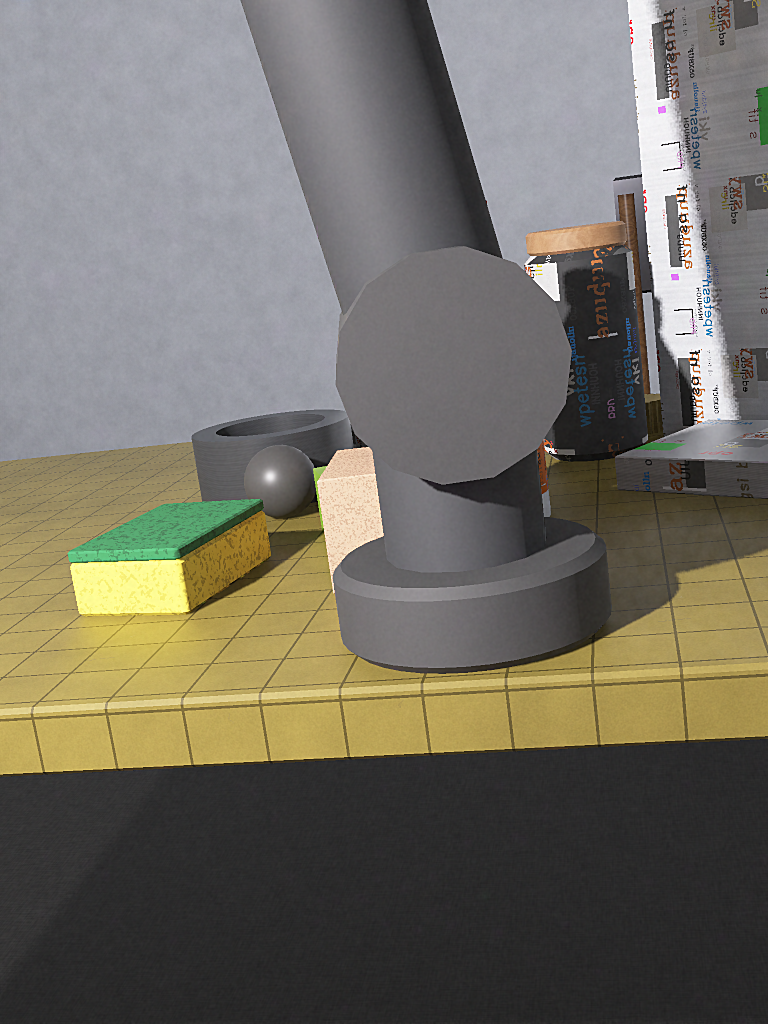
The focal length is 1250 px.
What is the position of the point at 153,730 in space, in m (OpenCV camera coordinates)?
(-0.093, 0.088, 0.503)

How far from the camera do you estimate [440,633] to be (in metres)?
0.479

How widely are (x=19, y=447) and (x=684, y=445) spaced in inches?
139.23

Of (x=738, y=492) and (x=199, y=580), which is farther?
(x=738, y=492)

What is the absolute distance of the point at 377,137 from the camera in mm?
459

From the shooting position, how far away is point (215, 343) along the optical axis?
3.756 metres

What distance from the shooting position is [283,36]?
45.8 centimetres

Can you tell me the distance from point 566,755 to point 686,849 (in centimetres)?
34.0

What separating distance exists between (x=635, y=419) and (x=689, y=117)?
19.6 cm

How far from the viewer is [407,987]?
139.4 cm

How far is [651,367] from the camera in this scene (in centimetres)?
345.3

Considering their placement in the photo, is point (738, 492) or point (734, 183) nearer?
point (738, 492)

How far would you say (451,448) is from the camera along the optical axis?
0.470 metres

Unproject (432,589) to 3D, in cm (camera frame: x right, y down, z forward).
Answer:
(1.9, 3.0, 47.9)

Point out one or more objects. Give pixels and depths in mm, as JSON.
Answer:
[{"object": "sponge", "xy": [169, 558], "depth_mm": 605}, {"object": "ball", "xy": [280, 480], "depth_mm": 768}]

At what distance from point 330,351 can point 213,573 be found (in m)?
3.080

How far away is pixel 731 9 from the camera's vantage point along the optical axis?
29.91 inches

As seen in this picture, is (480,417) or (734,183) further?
(734,183)
